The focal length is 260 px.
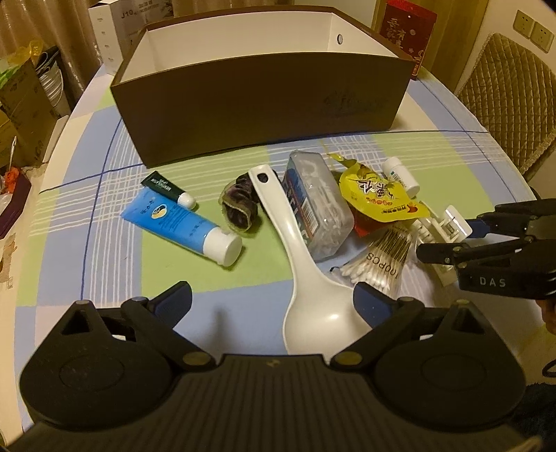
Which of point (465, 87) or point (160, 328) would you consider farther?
point (465, 87)

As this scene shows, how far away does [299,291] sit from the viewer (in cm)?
19.3

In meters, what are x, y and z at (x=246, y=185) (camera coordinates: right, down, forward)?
(-0.024, -0.032, 0.231)

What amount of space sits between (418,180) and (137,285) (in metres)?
0.334

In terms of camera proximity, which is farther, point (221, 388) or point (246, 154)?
point (246, 154)

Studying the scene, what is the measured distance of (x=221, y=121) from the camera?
26.1cm

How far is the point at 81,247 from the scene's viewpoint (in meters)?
0.227

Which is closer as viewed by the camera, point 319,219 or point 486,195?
point 319,219

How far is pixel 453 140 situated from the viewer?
335 mm

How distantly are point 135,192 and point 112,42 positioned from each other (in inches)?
13.61

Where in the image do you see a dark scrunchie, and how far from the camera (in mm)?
(239, 204), 217 mm

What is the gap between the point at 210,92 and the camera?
22.6cm

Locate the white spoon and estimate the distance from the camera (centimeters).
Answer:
[312,309], 18.8 centimeters

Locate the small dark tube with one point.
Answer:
[166, 188]

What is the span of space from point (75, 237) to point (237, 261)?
194mm

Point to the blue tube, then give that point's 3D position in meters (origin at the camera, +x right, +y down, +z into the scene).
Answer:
(184, 222), at (-0.078, 0.001, 0.219)

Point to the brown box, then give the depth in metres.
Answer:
[264,93], 0.243 metres

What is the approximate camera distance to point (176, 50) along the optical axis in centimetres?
36.3

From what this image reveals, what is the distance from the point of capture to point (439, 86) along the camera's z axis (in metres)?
0.438

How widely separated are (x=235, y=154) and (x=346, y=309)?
0.692 feet

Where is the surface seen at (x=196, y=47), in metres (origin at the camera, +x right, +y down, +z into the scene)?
(-0.136, -0.308, 0.370)

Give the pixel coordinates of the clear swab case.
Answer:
(317, 204)

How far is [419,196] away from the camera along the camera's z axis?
271mm
